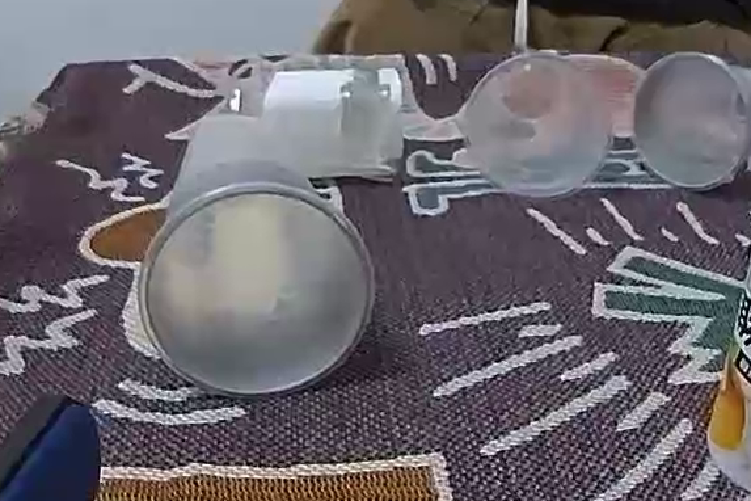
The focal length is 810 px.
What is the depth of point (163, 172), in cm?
49.5
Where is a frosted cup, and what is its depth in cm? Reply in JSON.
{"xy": [252, 278], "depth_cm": 29.2}
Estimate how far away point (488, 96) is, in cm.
47.0
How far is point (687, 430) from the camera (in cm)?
28.6
